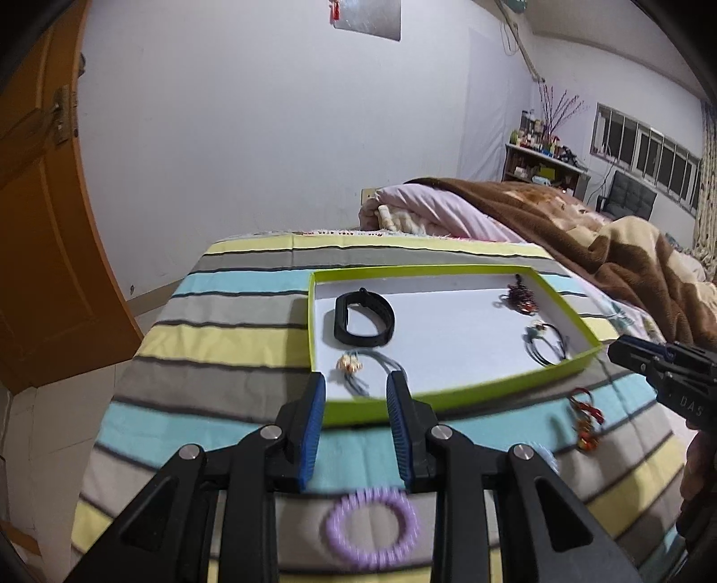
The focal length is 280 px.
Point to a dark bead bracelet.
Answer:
[520,298]

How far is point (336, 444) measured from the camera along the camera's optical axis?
6.53 inches

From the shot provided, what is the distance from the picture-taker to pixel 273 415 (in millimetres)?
178

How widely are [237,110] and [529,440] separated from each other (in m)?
1.244

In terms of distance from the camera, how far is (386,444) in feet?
0.547

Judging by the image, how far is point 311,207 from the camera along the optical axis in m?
1.257

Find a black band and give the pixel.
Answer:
(364, 319)

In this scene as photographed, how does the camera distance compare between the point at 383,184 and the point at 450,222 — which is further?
the point at 383,184

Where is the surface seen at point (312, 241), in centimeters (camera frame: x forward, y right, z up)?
(38.5, -6.0, 9.5)

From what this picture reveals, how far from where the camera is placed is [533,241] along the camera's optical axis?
0.551 m

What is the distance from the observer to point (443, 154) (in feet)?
4.910

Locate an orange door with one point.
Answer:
(40, 224)

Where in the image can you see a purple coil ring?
[371,528]

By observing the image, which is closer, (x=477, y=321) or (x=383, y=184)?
(x=477, y=321)

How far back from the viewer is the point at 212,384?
193mm

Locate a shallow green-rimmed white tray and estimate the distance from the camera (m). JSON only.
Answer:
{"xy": [453, 393], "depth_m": 0.166}

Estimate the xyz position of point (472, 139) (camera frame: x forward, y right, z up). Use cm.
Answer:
(154.8, 84.0, 119.2)

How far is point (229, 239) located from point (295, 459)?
1.327 feet

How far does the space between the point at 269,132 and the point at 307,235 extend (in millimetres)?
869

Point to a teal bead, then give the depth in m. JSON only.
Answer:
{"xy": [544, 343], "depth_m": 0.238}

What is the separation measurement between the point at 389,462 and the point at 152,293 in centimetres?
125.2

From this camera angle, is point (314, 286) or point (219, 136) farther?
point (219, 136)

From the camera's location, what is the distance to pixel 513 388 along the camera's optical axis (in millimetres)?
184
